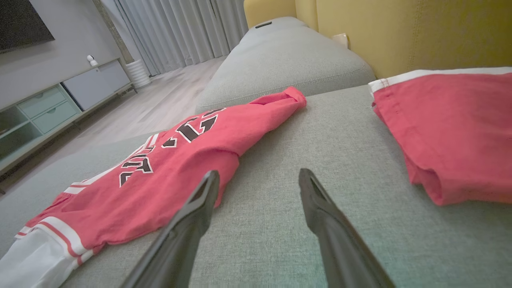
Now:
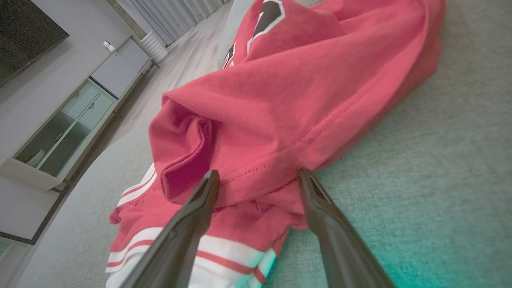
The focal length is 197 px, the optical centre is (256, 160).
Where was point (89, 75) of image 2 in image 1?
[61, 81]
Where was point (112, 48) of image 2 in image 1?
[94, 63]
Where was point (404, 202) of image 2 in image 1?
[276, 211]
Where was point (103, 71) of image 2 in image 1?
[77, 81]
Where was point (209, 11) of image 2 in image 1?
[199, 59]
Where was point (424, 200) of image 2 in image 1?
[285, 211]
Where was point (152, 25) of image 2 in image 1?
[142, 55]
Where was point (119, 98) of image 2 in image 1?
[85, 110]
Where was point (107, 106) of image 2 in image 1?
[68, 114]
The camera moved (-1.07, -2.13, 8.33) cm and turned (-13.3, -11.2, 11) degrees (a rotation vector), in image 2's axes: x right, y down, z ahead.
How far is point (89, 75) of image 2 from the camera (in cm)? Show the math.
Match in image 1: (61, 81)
Lens distortion: too large to triangulate
Estimated depth ≈ 191.4 cm
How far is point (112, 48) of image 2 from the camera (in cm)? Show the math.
Match in image 1: (94, 63)
Lens distortion: too large to triangulate
Estimated depth ≈ 249.9 cm
